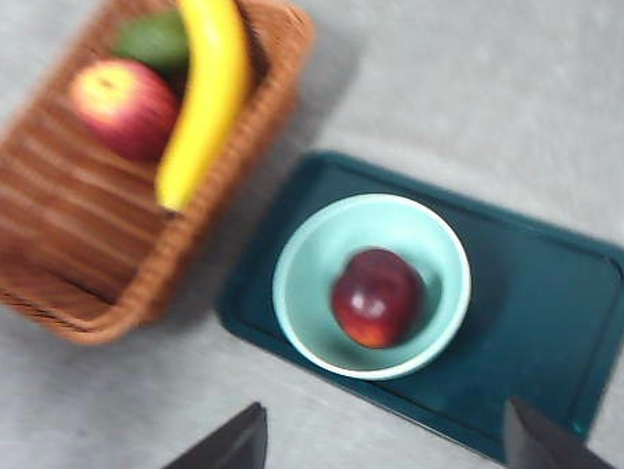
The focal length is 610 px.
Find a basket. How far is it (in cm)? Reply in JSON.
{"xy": [59, 241], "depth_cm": 48.9}
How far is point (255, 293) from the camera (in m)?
0.450
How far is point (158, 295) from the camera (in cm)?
43.5
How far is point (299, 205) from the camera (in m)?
0.474
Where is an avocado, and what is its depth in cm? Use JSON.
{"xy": [154, 42], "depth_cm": 48.7}
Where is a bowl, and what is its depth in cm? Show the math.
Position in the image: (301, 306)
Edges: (330, 370), (414, 202)
Size in pixels = √((414 - 330)² + (370 - 202)²) = 188 px
Real size ≈ 12.1 cm
Distance from the camera = focal length × real size / size in pixels = 610 × 12.1 / 188 = 39.3 cm
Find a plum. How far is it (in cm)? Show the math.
Position in the image: (376, 296)
Edges: (350, 338), (403, 259)
Size in pixels = √((403 - 350)² + (338 - 259)²) = 95 px
Real size ≈ 6.0 cm
Distance from the camera = focal length × real size / size in pixels = 610 × 6.0 / 95 = 38.5 cm
